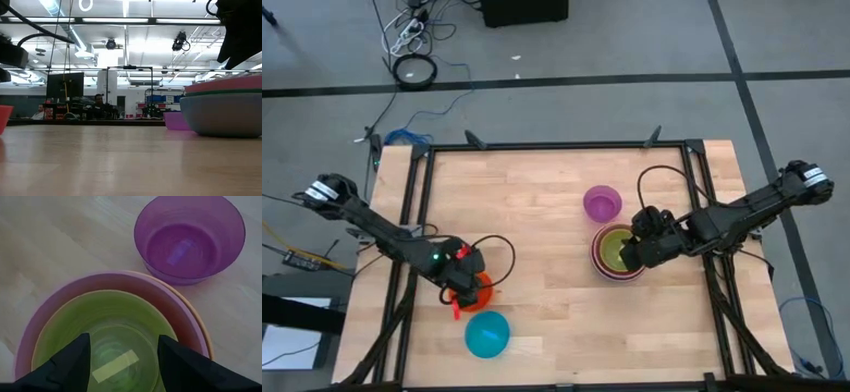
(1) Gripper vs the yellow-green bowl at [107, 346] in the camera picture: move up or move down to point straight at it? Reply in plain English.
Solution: Down.
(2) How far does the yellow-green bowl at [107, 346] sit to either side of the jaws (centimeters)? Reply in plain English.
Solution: Best guess: 0.5 centimeters to the left.
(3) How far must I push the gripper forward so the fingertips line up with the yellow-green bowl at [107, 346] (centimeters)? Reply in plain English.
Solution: Estimated 7.0 centimeters.
